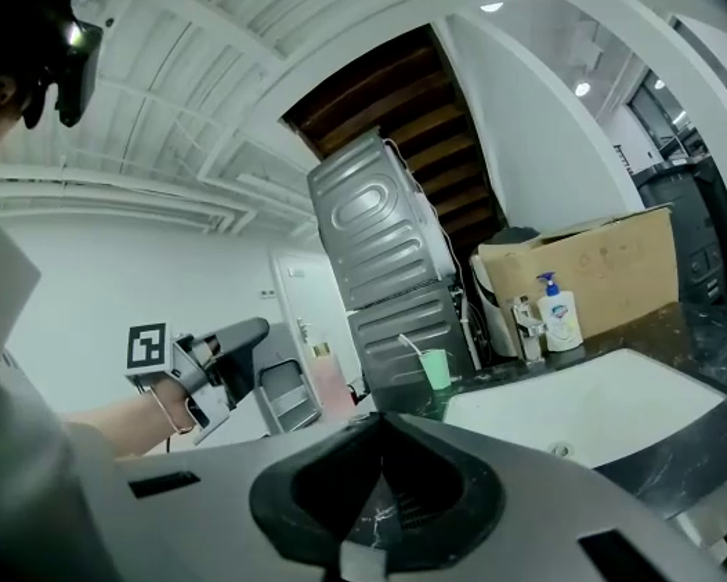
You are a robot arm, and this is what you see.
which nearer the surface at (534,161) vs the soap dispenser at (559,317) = soap dispenser at (559,317)
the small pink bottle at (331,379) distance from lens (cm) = 40
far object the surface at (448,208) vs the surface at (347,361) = surface at (347,361)
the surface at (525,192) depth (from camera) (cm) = 128
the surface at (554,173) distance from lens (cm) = 80
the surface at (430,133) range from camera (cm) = 149
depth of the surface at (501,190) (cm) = 185
